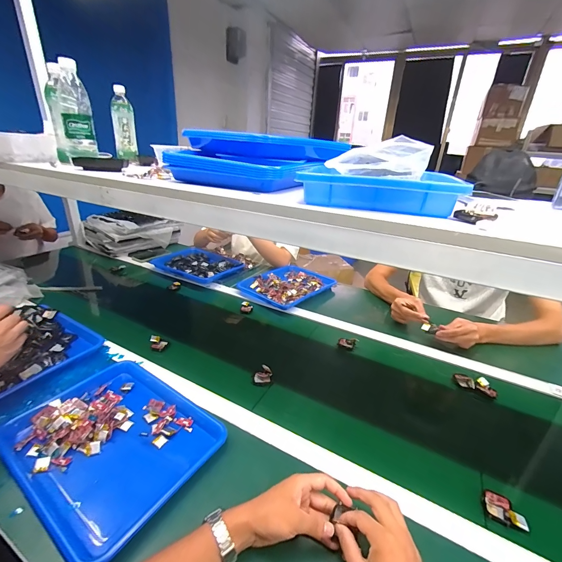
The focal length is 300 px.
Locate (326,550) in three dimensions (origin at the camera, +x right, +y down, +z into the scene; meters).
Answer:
(0.061, 0.359, 0.401)

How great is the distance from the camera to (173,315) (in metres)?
2.180

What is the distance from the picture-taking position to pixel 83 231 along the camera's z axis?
1.391 metres

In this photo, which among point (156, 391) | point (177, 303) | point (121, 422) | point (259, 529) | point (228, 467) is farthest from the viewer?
point (177, 303)

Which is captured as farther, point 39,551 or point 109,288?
point 109,288

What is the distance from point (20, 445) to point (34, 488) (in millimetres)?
90

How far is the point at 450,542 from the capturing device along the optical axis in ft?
1.334

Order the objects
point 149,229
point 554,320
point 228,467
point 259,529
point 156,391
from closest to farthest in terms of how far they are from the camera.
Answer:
point 259,529 < point 228,467 < point 156,391 < point 554,320 < point 149,229

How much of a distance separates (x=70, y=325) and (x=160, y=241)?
0.640 metres

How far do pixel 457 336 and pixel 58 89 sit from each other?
3.643 feet

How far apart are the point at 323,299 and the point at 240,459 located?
671 millimetres

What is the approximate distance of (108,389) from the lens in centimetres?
61.0

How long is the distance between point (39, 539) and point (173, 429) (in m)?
0.207

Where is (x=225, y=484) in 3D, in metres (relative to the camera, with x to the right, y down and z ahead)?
(-0.089, 0.325, 0.482)

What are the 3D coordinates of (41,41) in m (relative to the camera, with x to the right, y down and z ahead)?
(-0.827, -0.829, 1.041)

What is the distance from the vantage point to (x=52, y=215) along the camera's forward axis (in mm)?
1531

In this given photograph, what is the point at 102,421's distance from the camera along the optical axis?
52.9 cm

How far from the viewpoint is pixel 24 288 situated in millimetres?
903

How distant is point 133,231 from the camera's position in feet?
4.251

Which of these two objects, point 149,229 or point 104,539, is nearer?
point 104,539

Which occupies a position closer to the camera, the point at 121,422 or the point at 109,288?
the point at 121,422

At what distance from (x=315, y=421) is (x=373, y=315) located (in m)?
0.472

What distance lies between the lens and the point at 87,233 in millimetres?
1363
